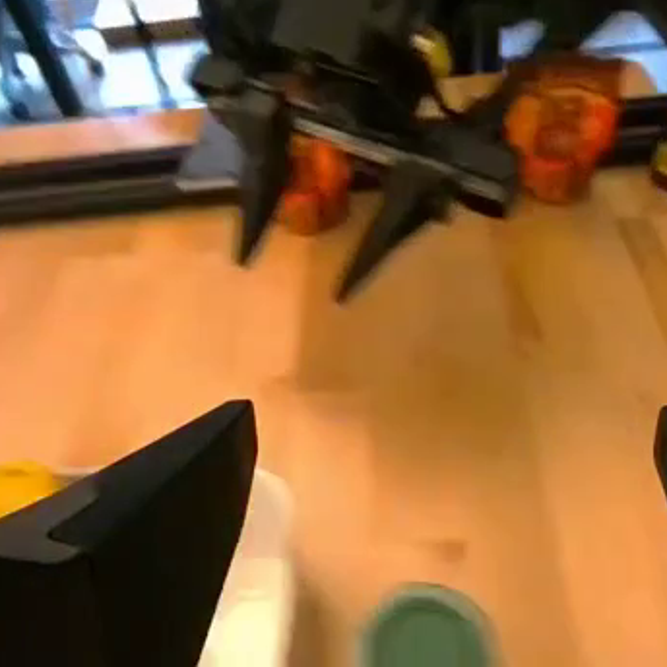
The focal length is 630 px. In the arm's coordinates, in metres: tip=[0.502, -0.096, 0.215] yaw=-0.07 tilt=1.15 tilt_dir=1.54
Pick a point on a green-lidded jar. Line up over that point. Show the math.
Green-lidded jar: pixel (427, 625)
Going straight down, the gripper lands at: (454, 637)
Error right in the picture ~ -0.007 m
Error up in the picture ~ 0.004 m
Picture right, in the arm's axes = (cos(yaw), sin(yaw)) = (cos(-0.07), sin(-0.07)) = (0.998, -0.070)
Picture up, in the arm's axes = (-sin(yaw), cos(yaw)) = (0.070, 0.998)
Move = error right * picture right + error up * picture up = -0.007 * (0.998, -0.070) + 0.004 * (0.070, 0.998) = (-0.007, 0.004) m
Target = tip + move = (0.502, -0.096) + (-0.007, 0.004) = (0.495, -0.092) m
Length of the move = sqrt((-0.007)**2 + 0.004**2) = 0.008 m
Lined up before moving (within 0.02 m)? 0.008 < 0.02, so yes
